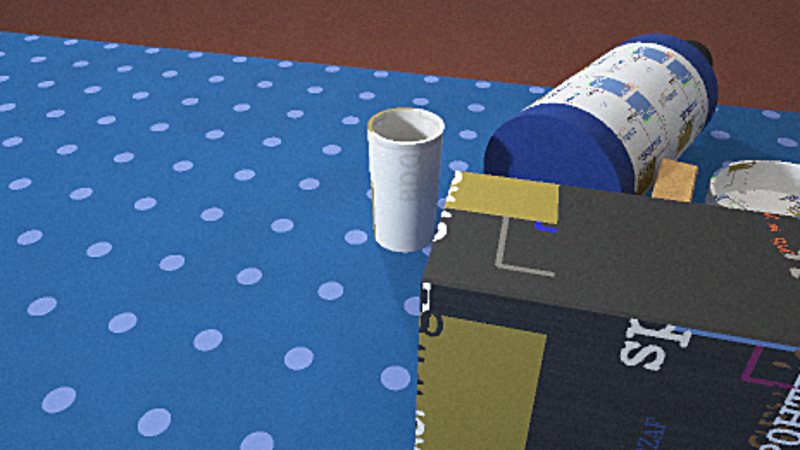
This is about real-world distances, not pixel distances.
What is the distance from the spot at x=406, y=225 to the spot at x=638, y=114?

11.8 centimeters

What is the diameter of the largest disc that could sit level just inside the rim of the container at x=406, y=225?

3.1 centimeters

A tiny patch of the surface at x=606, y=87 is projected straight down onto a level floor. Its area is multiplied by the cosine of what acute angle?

3 deg

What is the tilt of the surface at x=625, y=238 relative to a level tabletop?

0 deg

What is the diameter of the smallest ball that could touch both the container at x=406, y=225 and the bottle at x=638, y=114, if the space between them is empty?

2.4 centimeters

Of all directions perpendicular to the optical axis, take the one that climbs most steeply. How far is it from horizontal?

53 deg

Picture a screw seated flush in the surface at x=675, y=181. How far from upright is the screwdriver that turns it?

0 deg

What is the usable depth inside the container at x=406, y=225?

5.8 centimeters

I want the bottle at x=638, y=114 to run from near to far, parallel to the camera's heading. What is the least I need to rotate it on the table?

39 deg

